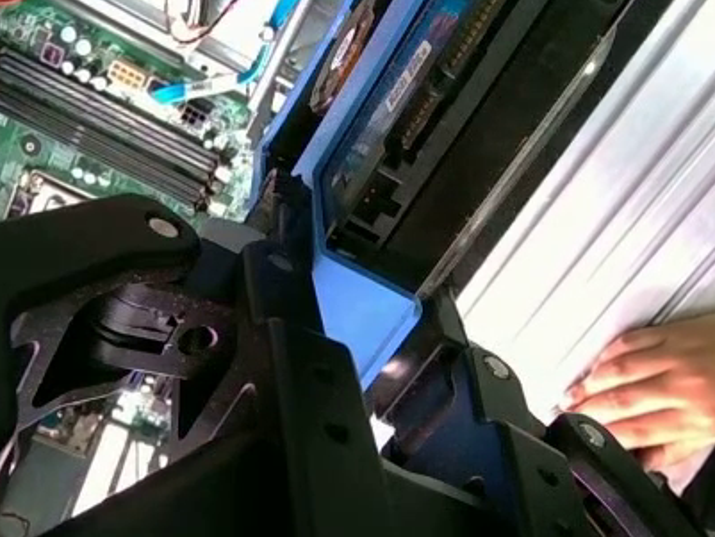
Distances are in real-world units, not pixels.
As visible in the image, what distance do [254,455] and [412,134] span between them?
0.071 metres

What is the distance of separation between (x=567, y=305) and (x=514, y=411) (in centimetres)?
38.2

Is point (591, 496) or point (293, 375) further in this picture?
point (591, 496)

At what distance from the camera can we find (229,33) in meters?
0.384

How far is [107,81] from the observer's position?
37.8 centimetres

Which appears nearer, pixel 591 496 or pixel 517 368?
pixel 591 496

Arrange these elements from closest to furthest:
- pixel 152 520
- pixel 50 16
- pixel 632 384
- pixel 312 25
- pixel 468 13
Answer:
1. pixel 152 520
2. pixel 468 13
3. pixel 312 25
4. pixel 50 16
5. pixel 632 384

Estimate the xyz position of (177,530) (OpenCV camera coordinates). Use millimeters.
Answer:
(-18, 26, 67)

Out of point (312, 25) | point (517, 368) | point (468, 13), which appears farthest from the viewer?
point (517, 368)

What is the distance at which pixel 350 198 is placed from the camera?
0.456 ft

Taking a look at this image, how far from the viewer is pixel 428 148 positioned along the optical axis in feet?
0.432

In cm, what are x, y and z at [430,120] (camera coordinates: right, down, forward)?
(1.3, -2.7, 13.0)

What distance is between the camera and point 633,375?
46.8 centimetres

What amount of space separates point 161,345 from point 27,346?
23 millimetres

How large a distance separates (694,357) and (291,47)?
0.340m

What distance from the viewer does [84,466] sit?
17.26 inches

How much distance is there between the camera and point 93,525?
0.208 ft

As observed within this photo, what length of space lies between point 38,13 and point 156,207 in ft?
1.040

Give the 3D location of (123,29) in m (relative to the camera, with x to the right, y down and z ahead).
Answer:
(-0.127, -0.130, 0.379)

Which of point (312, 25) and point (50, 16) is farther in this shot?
point (50, 16)

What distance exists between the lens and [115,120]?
15.27 inches

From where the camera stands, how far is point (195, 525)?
0.226ft

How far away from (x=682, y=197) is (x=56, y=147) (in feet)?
1.239
